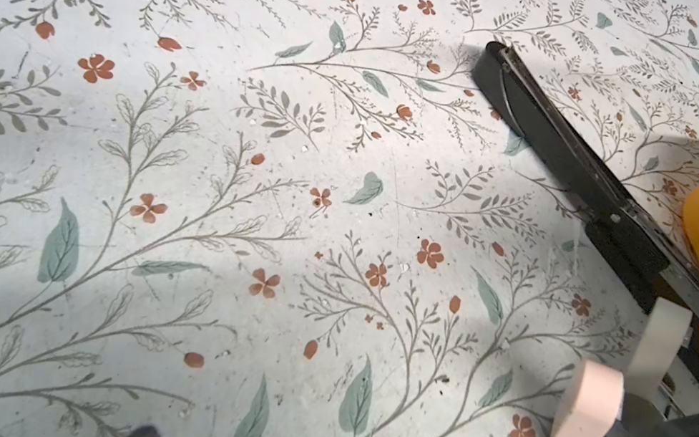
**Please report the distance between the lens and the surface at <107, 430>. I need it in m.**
About 0.197 metres from the camera.

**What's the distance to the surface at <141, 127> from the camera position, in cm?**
Somewhere near 25.1 centimetres.

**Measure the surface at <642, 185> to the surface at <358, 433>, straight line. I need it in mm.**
approx 291 millimetres

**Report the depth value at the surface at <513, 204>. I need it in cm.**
Roughly 30.9 centimetres from the viewpoint.

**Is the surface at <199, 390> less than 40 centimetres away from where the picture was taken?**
yes

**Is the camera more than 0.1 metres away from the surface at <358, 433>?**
yes

